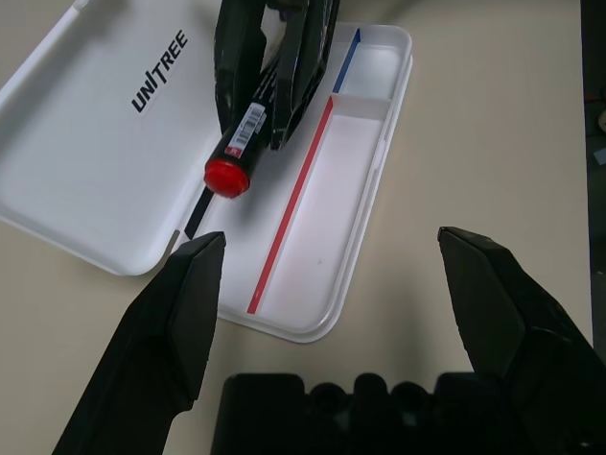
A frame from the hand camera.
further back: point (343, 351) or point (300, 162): Point (300, 162).
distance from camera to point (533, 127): 0.211 m.
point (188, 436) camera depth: 0.158 m.
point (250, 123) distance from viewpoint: 0.153 m.
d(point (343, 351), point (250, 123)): 0.106 m.
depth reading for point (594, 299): 0.175 m.
